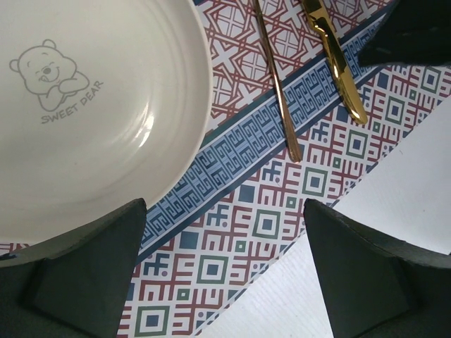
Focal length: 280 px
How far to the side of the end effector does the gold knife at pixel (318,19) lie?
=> Should be 8.2 centimetres right.
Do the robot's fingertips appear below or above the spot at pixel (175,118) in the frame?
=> The robot's fingertips appear below the spot at pixel (175,118) in the frame.
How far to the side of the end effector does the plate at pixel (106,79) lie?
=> Should be 8.1 centimetres left.
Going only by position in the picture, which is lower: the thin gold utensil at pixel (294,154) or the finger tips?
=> The finger tips are lower in the picture.
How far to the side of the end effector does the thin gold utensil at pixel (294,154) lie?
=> Should be 6.3 centimetres right.
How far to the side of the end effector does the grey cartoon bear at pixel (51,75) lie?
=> Should be 11.1 centimetres left.
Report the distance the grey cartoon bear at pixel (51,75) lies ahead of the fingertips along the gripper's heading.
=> Roughly 7.7 centimetres.
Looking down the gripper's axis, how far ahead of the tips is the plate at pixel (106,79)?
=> 8.6 centimetres ahead.
